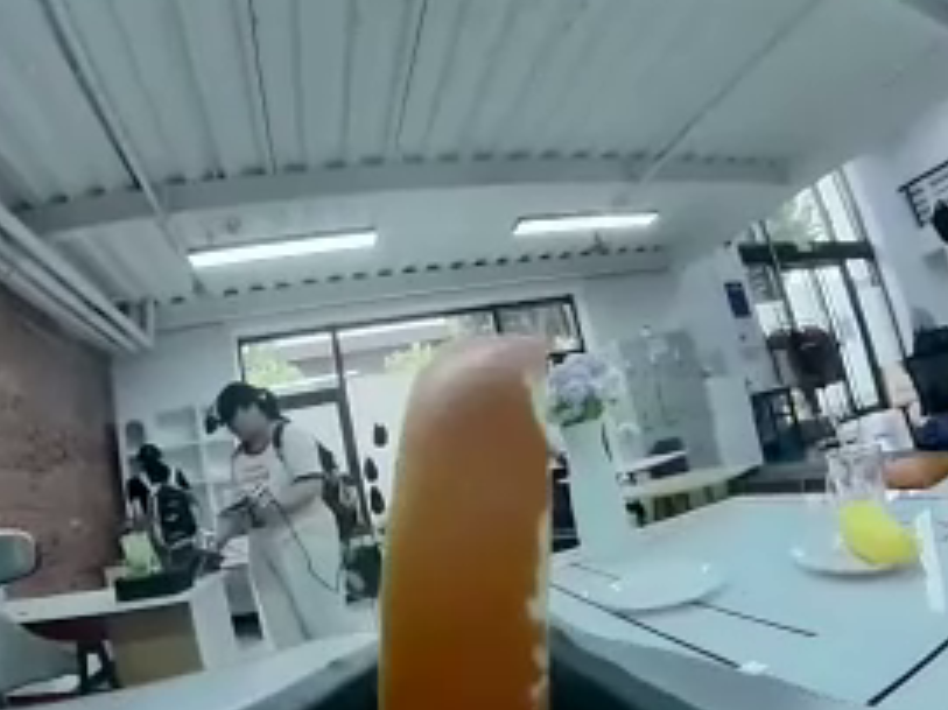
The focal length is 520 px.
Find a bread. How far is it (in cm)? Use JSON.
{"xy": [467, 543], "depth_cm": 8.6}
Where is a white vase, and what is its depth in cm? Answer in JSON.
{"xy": [596, 508], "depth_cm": 86.5}
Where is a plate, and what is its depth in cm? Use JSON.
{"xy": [645, 589], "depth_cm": 63.3}
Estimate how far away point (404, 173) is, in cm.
320.7
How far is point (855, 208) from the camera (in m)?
5.451
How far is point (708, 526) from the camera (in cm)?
89.5
